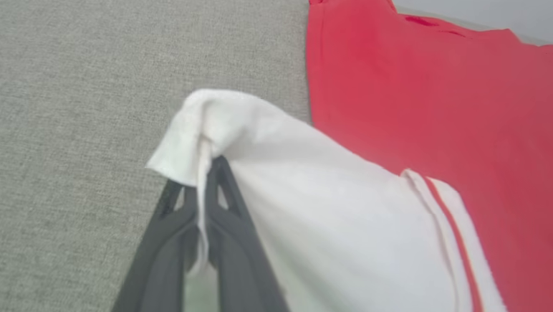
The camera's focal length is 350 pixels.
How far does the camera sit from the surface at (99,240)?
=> 14.5 centimeters.
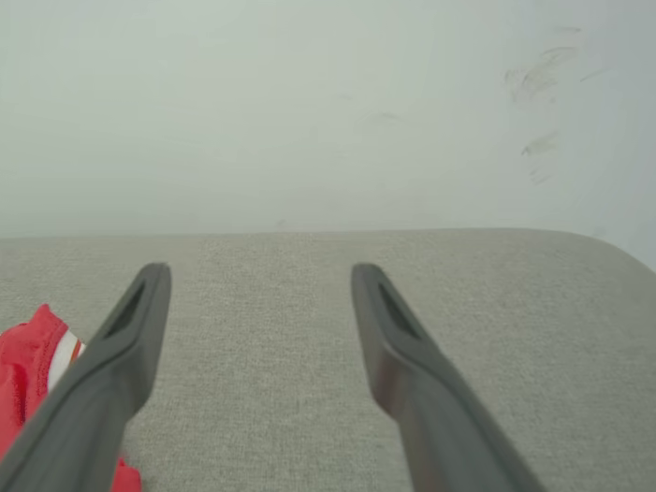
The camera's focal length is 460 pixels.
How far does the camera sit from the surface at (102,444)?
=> 6.5 centimeters.
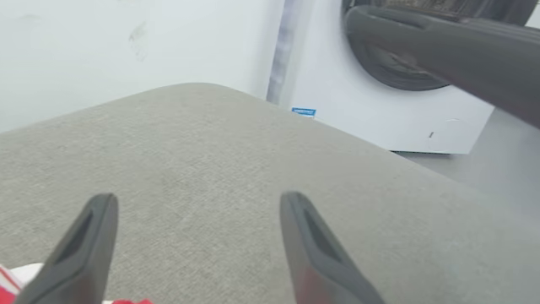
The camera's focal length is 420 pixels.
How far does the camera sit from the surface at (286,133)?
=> 51.1 centimeters.
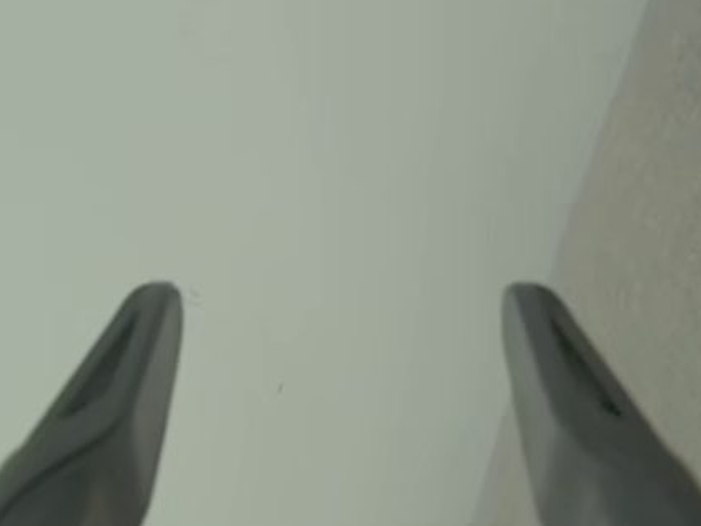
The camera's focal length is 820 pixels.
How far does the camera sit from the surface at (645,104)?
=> 36.7 centimeters.
